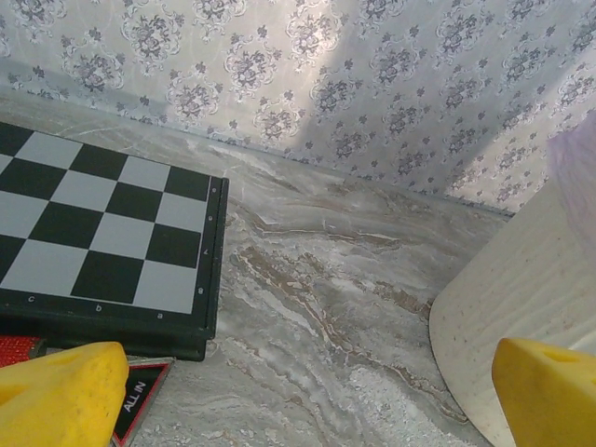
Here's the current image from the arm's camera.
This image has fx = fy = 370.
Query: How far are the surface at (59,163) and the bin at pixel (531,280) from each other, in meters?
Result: 0.407 m
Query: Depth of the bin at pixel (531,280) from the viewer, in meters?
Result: 0.292 m
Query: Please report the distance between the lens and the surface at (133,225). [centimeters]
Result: 29.9 cm
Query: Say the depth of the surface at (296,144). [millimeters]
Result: 545 mm
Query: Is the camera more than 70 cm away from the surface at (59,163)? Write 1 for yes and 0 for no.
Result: 0
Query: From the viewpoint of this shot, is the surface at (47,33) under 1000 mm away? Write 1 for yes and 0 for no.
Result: 1
